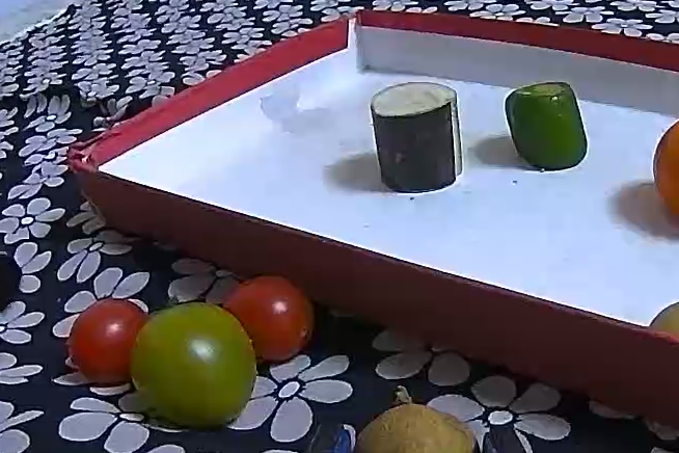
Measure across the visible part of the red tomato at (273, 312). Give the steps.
Real size ≈ 2.5 cm
Endpoints: (252, 279), (299, 352)
Apparent size = √((299 − 252)² + (352 − 279)²) = 87 px
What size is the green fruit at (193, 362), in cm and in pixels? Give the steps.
Real size ≈ 3.3 cm
Endpoints: (193, 302), (193, 427)
Apparent size = 427 − 302 = 125 px
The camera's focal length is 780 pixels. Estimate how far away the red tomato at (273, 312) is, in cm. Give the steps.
Distance = focal length × real size ÷ apparent size = 780 × 2.5 ÷ 87 = 22.4 cm
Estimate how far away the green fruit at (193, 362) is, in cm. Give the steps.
Distance = focal length × real size ÷ apparent size = 780 × 3.3 ÷ 125 = 20.6 cm
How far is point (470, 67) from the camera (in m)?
0.38
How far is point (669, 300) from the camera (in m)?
0.23
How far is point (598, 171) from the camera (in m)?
0.30
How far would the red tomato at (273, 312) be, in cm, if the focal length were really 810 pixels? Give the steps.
Distance = focal length × real size ÷ apparent size = 810 × 2.5 ÷ 87 = 23.3 cm
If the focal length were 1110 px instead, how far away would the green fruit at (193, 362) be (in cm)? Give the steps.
Distance = focal length × real size ÷ apparent size = 1110 × 3.3 ÷ 125 = 29.3 cm
